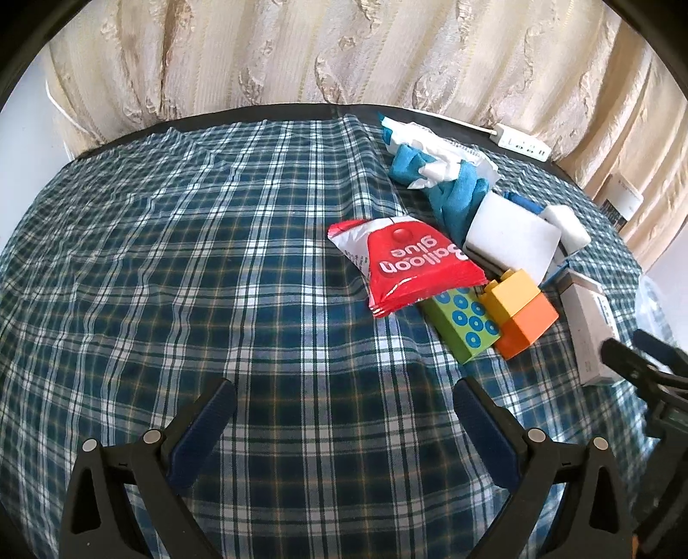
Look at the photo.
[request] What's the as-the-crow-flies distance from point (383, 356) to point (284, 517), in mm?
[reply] Roughly 88 mm.
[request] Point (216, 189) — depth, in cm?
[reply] 19.4 cm from the camera.
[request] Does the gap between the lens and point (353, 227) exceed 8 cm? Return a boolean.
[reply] true
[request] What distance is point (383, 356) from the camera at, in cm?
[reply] 12.1 cm.
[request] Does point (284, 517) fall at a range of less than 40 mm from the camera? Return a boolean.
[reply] false
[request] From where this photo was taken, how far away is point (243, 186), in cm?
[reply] 20.0 cm or so.
